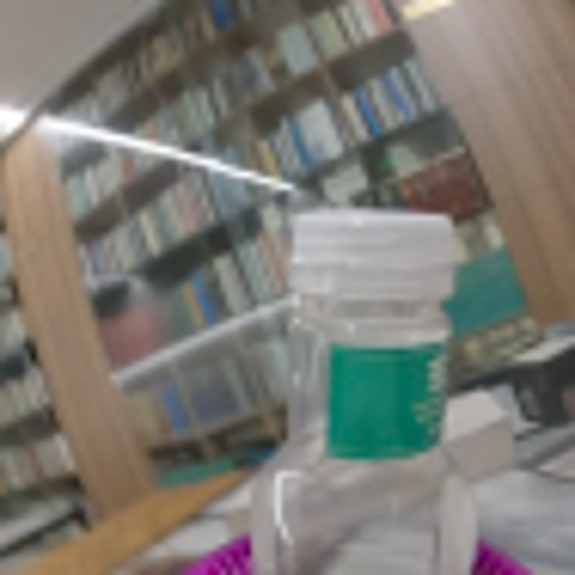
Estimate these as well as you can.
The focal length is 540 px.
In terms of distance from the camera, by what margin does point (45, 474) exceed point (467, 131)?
1.37 meters
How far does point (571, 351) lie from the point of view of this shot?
0.63 meters
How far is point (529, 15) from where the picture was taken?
2.03 meters
